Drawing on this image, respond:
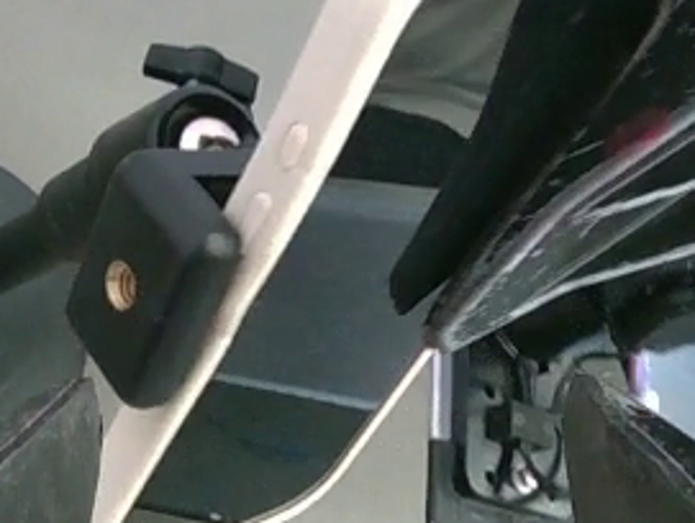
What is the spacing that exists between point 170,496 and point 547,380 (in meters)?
0.324

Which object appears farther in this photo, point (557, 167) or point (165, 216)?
point (557, 167)

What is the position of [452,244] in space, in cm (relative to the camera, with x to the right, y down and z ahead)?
(2.0, -0.3, 18.9)

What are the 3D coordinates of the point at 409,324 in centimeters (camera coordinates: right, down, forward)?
(1.3, 1.3, 20.8)

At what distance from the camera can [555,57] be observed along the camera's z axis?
0.560 ft

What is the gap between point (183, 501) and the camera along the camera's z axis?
19.8cm

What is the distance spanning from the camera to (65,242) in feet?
0.771

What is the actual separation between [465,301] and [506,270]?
1.0cm

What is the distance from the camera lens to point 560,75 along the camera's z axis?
17.2 cm

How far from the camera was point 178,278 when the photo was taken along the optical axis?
13.5 cm

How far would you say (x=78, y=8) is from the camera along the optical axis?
0.405 m

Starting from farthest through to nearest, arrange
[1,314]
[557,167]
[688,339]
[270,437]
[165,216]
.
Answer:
1. [688,339]
2. [1,314]
3. [270,437]
4. [557,167]
5. [165,216]

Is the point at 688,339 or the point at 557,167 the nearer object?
the point at 557,167

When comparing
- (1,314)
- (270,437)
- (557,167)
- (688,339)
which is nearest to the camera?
(557,167)

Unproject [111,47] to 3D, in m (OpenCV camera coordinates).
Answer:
(-0.097, -0.088, 0.409)

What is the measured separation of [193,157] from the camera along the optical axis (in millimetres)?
150

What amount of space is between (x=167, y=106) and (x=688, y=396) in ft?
1.535

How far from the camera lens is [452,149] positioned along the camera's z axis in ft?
0.658

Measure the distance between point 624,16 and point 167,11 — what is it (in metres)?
0.303

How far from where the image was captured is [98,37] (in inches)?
16.03

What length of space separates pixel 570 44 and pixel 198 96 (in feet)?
0.231

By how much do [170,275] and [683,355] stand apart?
51.0 centimetres

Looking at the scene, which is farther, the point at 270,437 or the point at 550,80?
the point at 270,437
